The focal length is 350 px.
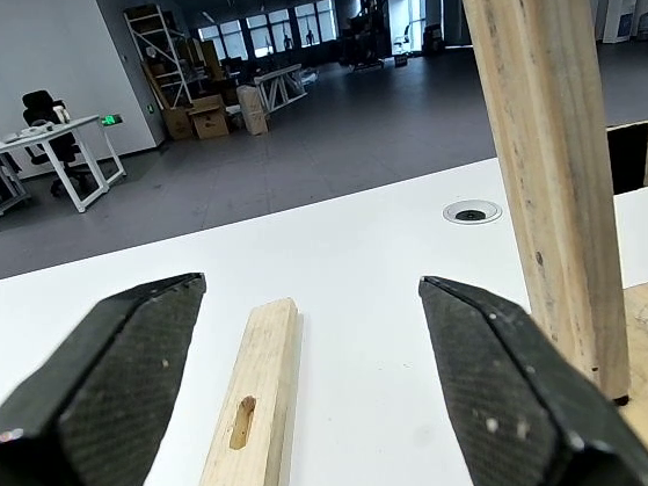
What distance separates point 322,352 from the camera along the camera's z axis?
0.821 ft

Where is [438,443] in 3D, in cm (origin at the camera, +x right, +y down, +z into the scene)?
(6.1, 10.6, 18.0)

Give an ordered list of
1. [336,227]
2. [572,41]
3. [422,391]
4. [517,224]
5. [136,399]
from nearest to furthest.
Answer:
1. [136,399]
2. [572,41]
3. [517,224]
4. [422,391]
5. [336,227]

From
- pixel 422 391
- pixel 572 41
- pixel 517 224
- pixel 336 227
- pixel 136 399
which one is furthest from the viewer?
pixel 336 227

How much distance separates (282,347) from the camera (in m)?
0.229

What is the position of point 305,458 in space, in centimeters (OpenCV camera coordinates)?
(-1.0, 11.8, 18.4)

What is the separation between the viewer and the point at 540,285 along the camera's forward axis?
0.157 meters

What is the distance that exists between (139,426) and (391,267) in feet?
0.927

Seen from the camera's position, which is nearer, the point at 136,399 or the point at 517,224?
the point at 136,399

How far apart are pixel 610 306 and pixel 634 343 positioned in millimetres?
73

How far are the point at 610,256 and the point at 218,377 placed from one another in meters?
0.235

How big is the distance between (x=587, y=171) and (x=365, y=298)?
0.193 meters

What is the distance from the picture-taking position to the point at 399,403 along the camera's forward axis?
0.204 m

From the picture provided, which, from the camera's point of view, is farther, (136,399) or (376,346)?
(376,346)

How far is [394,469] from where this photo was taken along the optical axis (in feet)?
0.564

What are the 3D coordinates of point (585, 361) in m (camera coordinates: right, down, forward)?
(0.114, 0.052, 0.151)

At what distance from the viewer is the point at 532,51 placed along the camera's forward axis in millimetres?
114

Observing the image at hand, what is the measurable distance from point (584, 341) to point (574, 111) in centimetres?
9.3

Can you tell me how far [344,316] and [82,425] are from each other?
238mm

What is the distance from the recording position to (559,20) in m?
0.109

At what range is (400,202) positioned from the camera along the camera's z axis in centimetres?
44.7

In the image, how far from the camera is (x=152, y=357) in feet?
0.225

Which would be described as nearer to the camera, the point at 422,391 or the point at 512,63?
the point at 512,63
